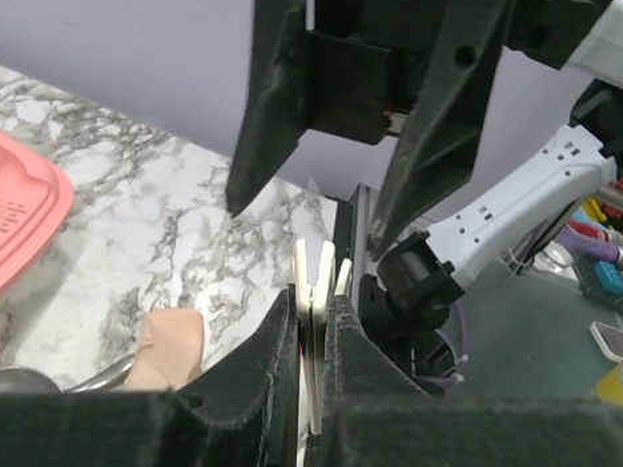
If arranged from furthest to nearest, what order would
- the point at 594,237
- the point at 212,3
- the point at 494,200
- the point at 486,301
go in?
1. the point at 594,237
2. the point at 486,301
3. the point at 212,3
4. the point at 494,200

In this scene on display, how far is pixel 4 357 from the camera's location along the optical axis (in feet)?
1.485

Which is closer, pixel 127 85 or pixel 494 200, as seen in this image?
pixel 494 200

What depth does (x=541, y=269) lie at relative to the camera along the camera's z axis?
90.3 centimetres

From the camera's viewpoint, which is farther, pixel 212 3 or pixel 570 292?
pixel 570 292

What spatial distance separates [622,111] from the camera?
18.67 inches

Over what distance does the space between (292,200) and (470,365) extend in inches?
13.46

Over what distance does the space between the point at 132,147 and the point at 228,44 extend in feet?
0.643

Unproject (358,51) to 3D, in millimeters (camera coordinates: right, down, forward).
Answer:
(21, -82, 235)

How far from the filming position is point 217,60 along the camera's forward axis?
29.81 inches

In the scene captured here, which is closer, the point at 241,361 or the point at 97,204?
the point at 241,361

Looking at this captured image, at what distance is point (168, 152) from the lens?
74.8 centimetres

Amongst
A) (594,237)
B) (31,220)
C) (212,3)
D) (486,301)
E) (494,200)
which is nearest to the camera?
(31,220)

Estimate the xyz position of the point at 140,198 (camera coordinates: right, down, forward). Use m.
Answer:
(-0.211, -0.043, 0.658)

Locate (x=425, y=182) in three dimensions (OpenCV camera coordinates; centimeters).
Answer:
(4.8, -2.1, 21.9)

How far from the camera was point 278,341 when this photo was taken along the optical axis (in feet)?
0.348

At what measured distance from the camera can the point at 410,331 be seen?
583mm

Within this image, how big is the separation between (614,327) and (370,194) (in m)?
0.460

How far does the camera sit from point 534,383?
67.7cm

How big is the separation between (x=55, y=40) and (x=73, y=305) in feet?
1.479

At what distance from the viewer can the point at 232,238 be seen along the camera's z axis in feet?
2.195

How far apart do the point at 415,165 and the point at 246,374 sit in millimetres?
128

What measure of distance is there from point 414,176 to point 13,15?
2.536 ft
